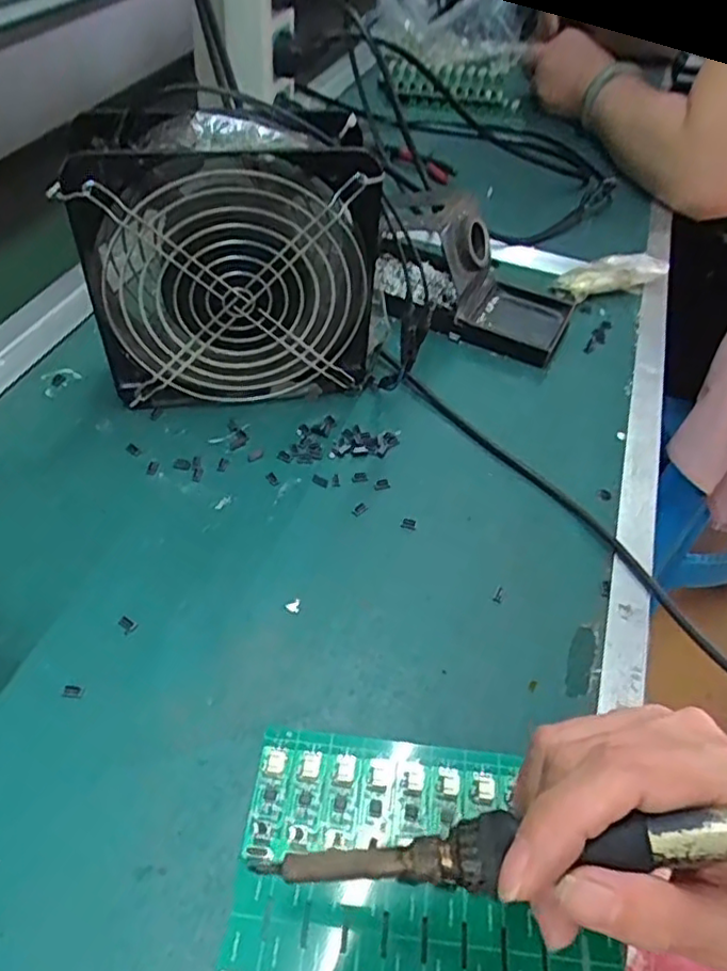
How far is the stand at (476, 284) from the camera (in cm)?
47.0
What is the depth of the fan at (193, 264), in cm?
37.0
